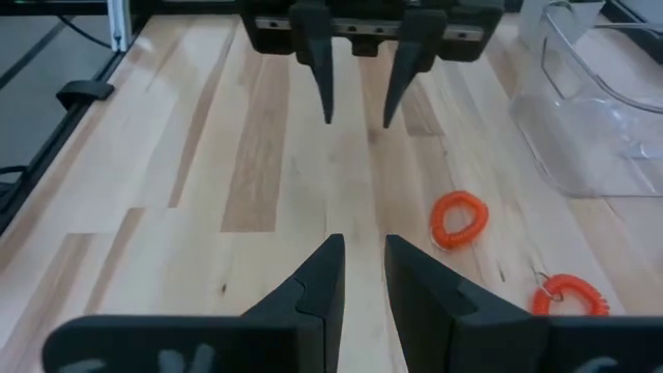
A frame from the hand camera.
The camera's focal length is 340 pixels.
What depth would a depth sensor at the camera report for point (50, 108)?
15 inches
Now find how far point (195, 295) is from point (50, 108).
13 inches
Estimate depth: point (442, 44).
10 inches
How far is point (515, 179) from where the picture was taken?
13 inches
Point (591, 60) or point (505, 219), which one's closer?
point (505, 219)
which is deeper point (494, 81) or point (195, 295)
point (494, 81)
